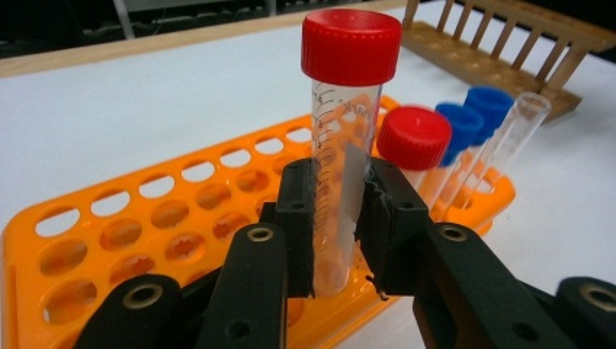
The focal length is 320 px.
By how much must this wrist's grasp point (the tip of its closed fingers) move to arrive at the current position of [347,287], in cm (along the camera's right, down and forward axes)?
(0.6, 3.8, 1.4)

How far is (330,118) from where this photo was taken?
7.4 centimetres

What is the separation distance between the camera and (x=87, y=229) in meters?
0.146

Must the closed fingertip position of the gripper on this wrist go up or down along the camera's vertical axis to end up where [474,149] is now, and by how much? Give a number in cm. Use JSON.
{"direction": "up", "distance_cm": 1.8}

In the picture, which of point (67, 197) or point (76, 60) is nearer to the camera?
point (67, 197)

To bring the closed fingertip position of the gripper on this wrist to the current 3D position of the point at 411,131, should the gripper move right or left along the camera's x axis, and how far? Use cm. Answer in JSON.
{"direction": "right", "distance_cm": 2.1}

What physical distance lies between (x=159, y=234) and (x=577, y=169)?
1.095ft

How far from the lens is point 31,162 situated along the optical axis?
23.9cm

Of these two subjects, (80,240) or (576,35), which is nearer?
(80,240)

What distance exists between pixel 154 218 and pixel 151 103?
0.620 ft

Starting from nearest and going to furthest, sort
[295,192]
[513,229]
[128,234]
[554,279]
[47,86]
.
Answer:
[295,192]
[128,234]
[554,279]
[513,229]
[47,86]

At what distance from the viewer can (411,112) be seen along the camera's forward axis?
0.097 m

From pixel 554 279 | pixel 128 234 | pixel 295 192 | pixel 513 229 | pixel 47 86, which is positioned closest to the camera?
pixel 295 192

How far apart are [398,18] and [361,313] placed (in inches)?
20.28

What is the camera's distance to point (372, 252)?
0.087m

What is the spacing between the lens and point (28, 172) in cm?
23.1

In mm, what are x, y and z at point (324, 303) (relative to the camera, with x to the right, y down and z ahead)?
(6, 48, 119)

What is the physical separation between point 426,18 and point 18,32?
1.855m

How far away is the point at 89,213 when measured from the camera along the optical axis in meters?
0.152

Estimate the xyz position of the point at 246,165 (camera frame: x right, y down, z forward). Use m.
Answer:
(-0.036, -0.006, 0.183)

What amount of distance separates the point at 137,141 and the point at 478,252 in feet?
0.883

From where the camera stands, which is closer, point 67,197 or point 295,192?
point 295,192

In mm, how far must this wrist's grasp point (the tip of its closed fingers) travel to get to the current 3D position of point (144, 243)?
92

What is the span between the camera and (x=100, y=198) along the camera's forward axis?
0.161 meters

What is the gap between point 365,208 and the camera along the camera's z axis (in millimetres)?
92

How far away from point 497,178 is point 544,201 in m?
0.100

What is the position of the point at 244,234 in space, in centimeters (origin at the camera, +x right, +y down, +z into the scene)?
(-1.5, 1.4, 7.3)
